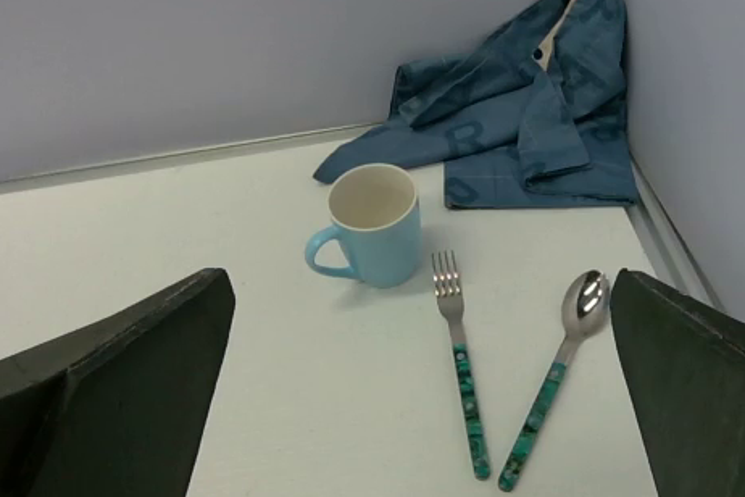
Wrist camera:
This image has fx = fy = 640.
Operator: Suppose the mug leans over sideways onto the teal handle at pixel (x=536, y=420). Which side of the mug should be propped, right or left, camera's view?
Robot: right
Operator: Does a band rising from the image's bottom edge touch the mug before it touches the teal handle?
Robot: no
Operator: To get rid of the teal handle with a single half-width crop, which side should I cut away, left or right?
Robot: right
